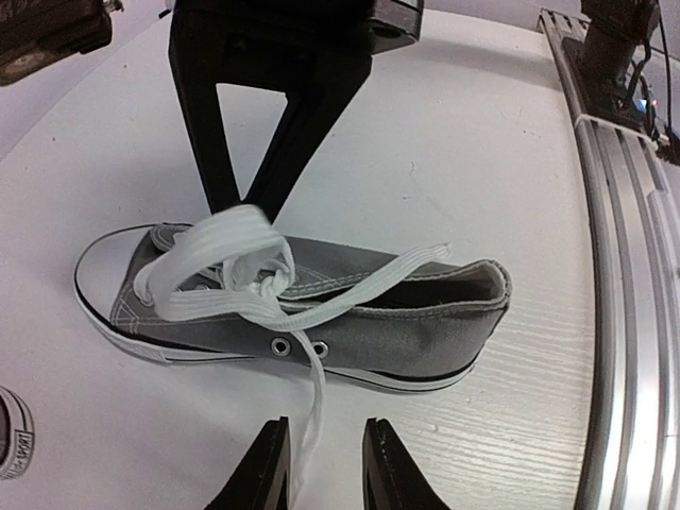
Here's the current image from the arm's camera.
Question: Which of pixel [44, 312] and pixel [332, 380] is at the front, depth-wise?
Answer: pixel [332, 380]

Question: Say the depth of the rail at [622, 276]. Report lengths in millimeters.
Answer: 193

Question: Pixel [104, 372] or pixel [149, 80]: which one is nearer the camera?
Answer: pixel [104, 372]

Question: how far away is pixel [152, 440] from the camera in this shot
Report lengths in millimeters.
Answer: 172

Question: How far does the camera sit from pixel [53, 308]? Report lengths in millimeters.
Answer: 225

